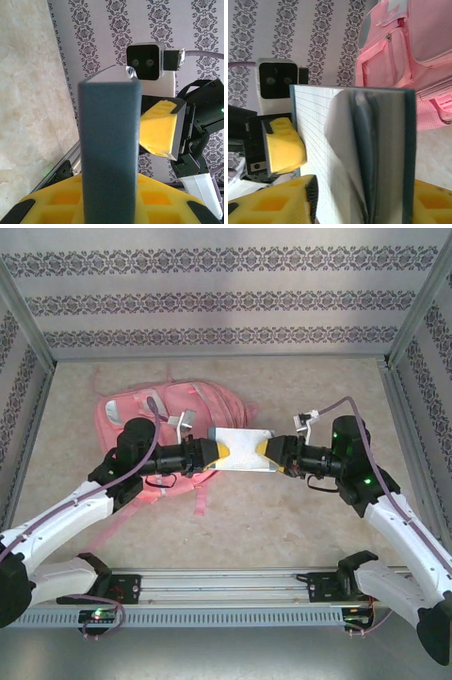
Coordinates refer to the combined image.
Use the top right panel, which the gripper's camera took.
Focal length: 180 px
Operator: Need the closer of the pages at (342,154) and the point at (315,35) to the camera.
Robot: The pages at (342,154).
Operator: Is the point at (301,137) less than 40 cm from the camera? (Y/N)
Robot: Y.
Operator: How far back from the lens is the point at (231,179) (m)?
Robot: 0.382 m.
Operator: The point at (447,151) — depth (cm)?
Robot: 33.2 cm.
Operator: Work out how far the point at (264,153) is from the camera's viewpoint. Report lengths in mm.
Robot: 214 mm.
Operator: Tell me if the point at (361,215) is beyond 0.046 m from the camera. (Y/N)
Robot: Y.
